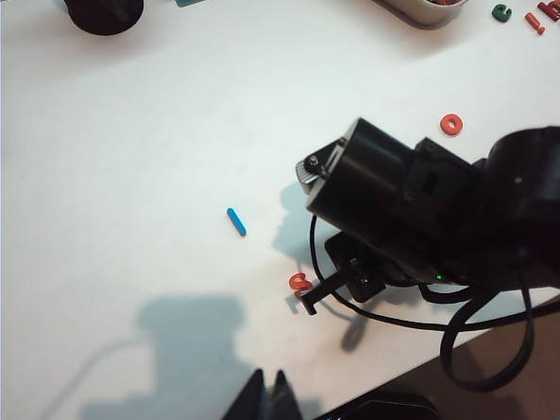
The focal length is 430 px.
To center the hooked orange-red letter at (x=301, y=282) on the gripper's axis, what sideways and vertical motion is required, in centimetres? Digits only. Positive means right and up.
-0.2, -18.6
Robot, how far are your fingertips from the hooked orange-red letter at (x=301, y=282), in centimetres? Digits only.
33.1
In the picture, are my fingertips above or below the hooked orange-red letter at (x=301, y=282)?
below
